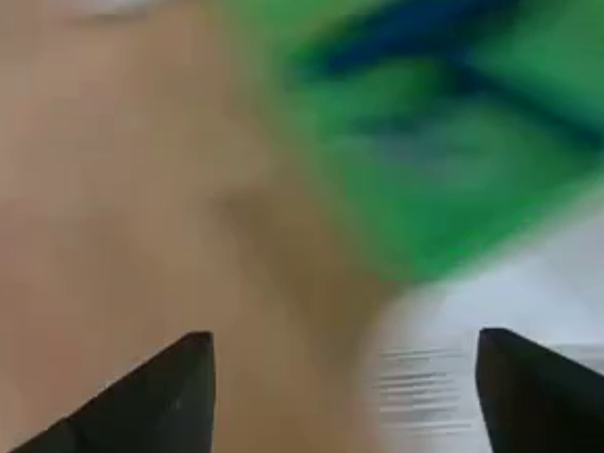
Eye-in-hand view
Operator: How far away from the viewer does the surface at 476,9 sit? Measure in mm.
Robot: Roughly 259 mm
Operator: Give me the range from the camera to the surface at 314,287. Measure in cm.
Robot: Roughly 23.4 cm
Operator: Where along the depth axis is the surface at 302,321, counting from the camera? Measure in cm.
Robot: Roughly 23.0 cm
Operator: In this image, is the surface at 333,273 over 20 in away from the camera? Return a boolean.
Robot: False
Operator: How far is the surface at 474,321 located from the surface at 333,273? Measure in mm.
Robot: Roughly 52 mm
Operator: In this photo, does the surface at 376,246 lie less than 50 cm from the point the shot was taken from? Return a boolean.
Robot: True
